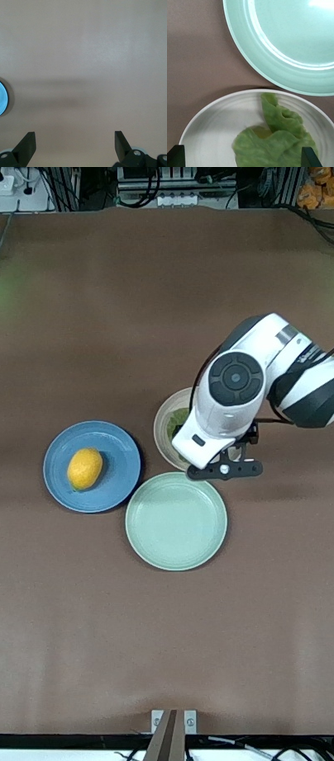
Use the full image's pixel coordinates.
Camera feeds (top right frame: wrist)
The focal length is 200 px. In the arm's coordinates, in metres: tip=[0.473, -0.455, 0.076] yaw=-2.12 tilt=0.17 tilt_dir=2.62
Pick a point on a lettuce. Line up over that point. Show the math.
Lettuce: at (272, 158)
Spot straight below the gripper: (246, 117)
Offset right in the image: about 0.030 m
Offset up in the image: about -0.051 m
Image right, in the arm's axes = (cos(yaw), sin(yaw)) = (cos(-2.12), sin(-2.12)) = (-0.522, -0.853)
Image up, in the arm's axes = (-sin(yaw), cos(yaw)) = (0.853, -0.522)
Move = offset right * image right + offset up * image up = 0.030 * (-0.522, -0.853) + (-0.051) * (0.853, -0.522) = (-0.059, 0.001) m
New position = tip + move = (0.473, -0.455) + (-0.059, 0.001) = (0.414, -0.454) m
Distance to move = sqrt((-0.059)^2 + 0.001^2) = 0.059 m
Already lined up (within 0.02 m)? 0.059 >= 0.02, so no
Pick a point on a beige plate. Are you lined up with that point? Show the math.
Beige plate: at (211, 150)
Spot straight below the gripper: (246, 117)
Offset right in the image: about -0.046 m
Offset up in the image: about -0.045 m
Image right, in the arm's axes = (cos(yaw), sin(yaw)) = (cos(-2.12), sin(-2.12)) = (-0.522, -0.853)
Image up, in the arm's axes = (-sin(yaw), cos(yaw)) = (0.853, -0.522)
Move = offset right * image right + offset up * image up = -0.046 * (-0.522, -0.853) + (-0.045) * (0.853, -0.522) = (-0.014, 0.063) m
New position = tip + move = (0.473, -0.455) + (-0.014, 0.063) = (0.459, -0.392) m
Distance to move = sqrt((-0.014)^2 + 0.063^2) = 0.065 m
Lined up (within 0.02 m)? 0.065 >= 0.02, so no
